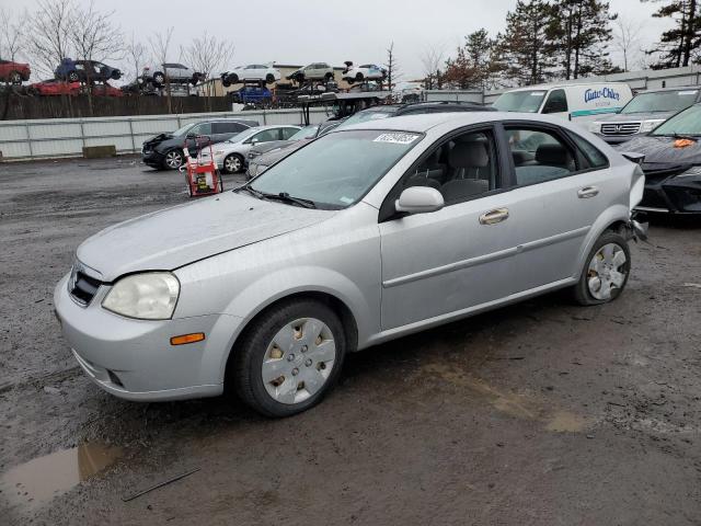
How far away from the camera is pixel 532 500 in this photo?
238 cm

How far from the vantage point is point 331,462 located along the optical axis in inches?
106

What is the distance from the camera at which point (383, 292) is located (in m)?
3.25

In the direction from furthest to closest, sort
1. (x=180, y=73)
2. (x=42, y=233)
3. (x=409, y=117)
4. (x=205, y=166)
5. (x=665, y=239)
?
1. (x=180, y=73)
2. (x=205, y=166)
3. (x=42, y=233)
4. (x=665, y=239)
5. (x=409, y=117)

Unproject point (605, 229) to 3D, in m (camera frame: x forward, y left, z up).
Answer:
(4.34, -1.94, 0.26)

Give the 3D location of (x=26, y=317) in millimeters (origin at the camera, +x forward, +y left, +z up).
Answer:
(4812, 2743, -459)

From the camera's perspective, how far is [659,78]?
75.2 ft

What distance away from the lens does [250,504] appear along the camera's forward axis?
7.95 ft

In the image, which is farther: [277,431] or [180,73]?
[180,73]

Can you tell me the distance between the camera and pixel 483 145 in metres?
3.88

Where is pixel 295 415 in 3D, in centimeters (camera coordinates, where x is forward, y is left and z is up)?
(308, 30, -83)

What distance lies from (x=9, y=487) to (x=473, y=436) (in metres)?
2.20

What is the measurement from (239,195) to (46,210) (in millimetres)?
8757

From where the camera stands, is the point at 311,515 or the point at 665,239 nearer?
the point at 311,515

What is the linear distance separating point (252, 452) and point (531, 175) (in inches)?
104

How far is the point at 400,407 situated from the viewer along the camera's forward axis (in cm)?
316

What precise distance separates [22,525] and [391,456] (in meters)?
1.60

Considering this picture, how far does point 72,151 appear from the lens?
28219 millimetres

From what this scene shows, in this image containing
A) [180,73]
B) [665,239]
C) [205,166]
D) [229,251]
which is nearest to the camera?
[229,251]

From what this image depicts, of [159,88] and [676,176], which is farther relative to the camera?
[159,88]

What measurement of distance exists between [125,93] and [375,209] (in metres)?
36.9

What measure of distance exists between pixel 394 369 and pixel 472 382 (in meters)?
0.50

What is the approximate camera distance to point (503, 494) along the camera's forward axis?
2418 mm
